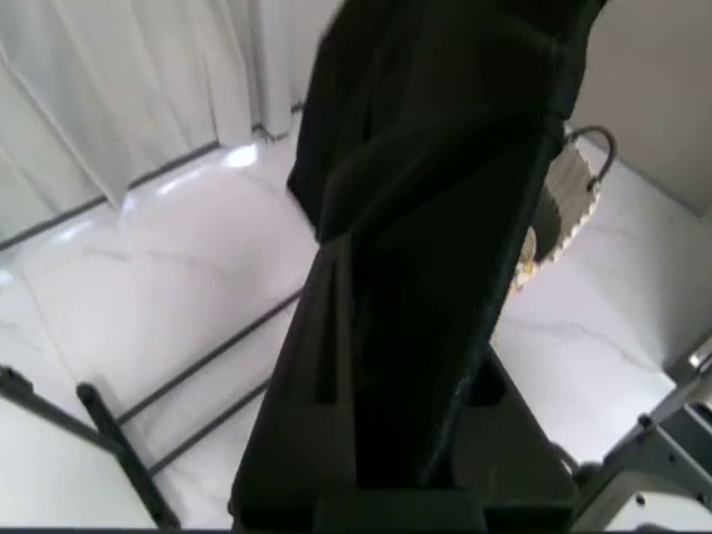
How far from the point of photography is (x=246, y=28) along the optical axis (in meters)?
1.244

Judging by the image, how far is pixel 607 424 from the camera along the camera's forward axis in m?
1.183

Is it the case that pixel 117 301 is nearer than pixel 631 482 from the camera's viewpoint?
No

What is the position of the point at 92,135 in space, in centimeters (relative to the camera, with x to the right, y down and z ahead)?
(-67.2, -33.6, 119.8)

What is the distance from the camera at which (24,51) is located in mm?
981

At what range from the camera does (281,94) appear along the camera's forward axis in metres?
1.413

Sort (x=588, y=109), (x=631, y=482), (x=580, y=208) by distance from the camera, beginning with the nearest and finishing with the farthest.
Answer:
(x=631, y=482) < (x=580, y=208) < (x=588, y=109)

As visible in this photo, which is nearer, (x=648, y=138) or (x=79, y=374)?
(x=79, y=374)

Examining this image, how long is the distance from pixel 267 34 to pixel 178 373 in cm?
88.2

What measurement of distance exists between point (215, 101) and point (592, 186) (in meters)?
1.010

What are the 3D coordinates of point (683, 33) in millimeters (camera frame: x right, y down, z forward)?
(893, -640, 1361)

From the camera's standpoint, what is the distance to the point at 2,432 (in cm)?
103.5

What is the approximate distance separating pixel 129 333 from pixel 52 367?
0.189 meters

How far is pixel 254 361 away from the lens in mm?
1182

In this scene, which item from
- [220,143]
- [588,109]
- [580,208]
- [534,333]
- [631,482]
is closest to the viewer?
[631,482]

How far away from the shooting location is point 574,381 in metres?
1.234

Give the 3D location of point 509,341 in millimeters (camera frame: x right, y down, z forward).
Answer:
(399, 196, 1279)

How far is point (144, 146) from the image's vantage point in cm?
134.9

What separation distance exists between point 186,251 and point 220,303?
7.61 inches

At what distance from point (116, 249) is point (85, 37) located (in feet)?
1.748

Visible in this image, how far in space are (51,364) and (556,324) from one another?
4.224 ft

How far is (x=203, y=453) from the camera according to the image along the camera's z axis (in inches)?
41.76
